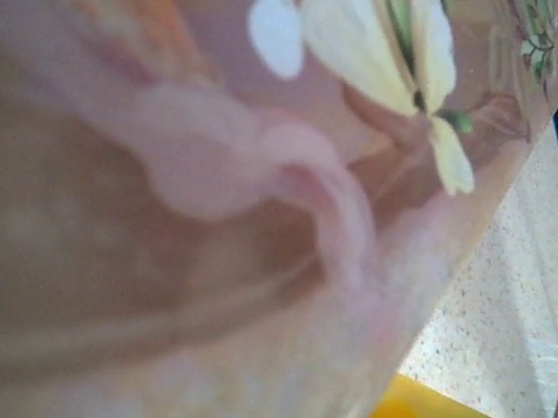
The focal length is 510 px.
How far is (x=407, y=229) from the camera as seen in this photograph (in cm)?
6.7

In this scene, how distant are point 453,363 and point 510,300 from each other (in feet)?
0.362

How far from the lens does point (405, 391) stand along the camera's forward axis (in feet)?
0.245

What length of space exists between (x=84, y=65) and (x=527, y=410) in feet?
1.250

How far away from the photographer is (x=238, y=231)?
4.9 cm

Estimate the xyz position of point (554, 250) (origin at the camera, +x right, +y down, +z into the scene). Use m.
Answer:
(0.250, 0.037, 0.461)

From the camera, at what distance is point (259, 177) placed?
0.169 feet

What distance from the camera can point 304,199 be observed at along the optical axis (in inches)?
2.17

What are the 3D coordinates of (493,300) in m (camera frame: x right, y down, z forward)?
(0.132, 0.056, 0.314)

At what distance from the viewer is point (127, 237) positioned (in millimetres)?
43

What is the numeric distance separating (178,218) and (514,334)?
13.69 inches

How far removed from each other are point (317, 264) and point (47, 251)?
1.11 inches

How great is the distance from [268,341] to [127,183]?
2.1 cm

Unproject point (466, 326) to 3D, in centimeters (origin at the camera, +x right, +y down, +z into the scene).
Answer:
(10.1, 6.3, 27.5)

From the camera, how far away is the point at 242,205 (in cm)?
5.0

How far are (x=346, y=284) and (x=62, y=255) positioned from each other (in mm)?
32

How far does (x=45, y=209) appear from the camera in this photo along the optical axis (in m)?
0.039

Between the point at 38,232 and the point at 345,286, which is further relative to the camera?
the point at 345,286

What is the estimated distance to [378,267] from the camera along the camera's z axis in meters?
0.063
